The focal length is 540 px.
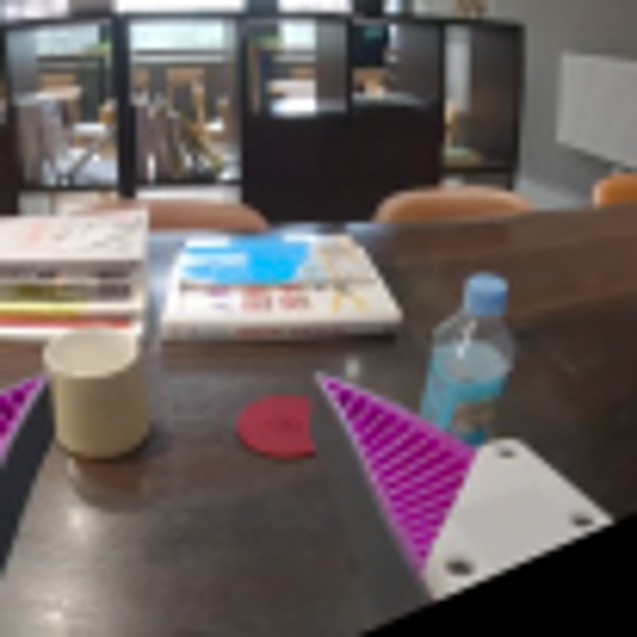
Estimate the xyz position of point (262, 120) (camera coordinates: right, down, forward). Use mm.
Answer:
(-166, -625, 1636)

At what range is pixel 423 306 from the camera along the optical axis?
730 millimetres

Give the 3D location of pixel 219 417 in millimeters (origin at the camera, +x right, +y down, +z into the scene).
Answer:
(-88, 95, 503)

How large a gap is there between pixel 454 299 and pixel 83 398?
1.706 feet

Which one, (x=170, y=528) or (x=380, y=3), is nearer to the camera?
(x=170, y=528)

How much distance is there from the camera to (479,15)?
1.825 m

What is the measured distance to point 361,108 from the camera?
1.738 meters

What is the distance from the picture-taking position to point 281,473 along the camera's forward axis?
1.463ft

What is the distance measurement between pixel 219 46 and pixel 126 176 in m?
4.618

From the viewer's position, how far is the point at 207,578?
342 millimetres

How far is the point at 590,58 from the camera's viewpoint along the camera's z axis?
3.338 m

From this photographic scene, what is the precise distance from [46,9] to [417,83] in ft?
17.490

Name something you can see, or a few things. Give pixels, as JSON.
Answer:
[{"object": "water bottle", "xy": [466, 361]}]

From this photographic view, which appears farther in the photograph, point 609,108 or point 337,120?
point 609,108

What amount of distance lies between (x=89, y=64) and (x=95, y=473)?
5847 millimetres

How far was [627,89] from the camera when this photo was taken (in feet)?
9.993

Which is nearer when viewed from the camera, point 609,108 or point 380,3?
point 380,3

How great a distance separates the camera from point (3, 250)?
613 millimetres
